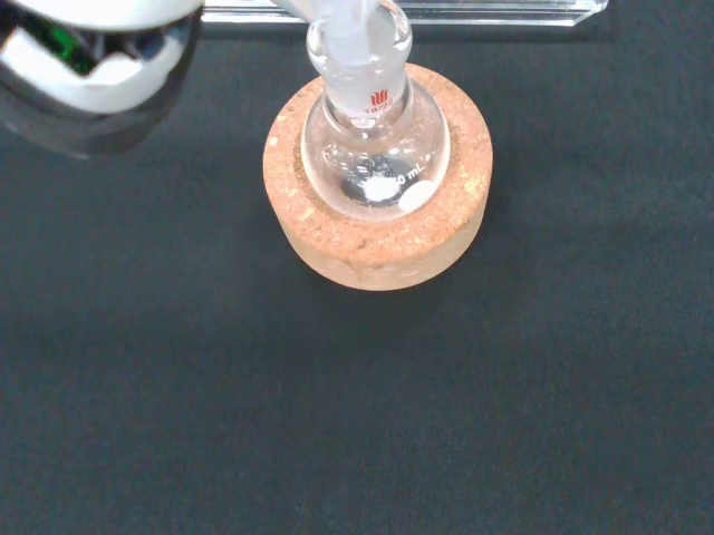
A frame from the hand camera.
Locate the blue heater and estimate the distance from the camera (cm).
not in the image
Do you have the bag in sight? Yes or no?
no
